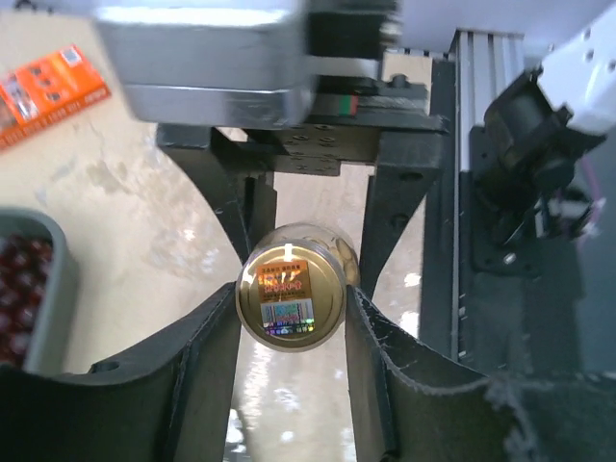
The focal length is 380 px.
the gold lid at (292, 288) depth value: 131 mm.
